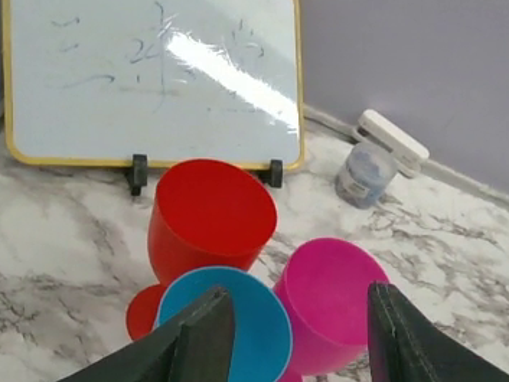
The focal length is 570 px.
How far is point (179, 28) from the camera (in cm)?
57.4
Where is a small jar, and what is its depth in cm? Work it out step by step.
Position in the image: (368, 170)
Edges: (348, 200), (383, 147)
Size in pixels = √((383 − 348)² + (200 − 147)²) = 64 px
True size ≈ 7.5 cm
Depth = focal length × true size ÷ size in pixels = 570 × 7.5 ÷ 64 = 66.8 cm
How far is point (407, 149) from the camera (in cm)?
73.0
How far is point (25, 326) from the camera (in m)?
0.44
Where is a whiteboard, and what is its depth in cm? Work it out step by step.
Position in the image: (166, 59)
Edges: (4, 47), (298, 52)
Size in pixels = √((298 − 4)² + (52 − 47)²) = 294 px
True size ≈ 29.3 cm
Depth = focal length × true size ÷ size in pixels = 570 × 29.3 ÷ 294 = 56.8 cm
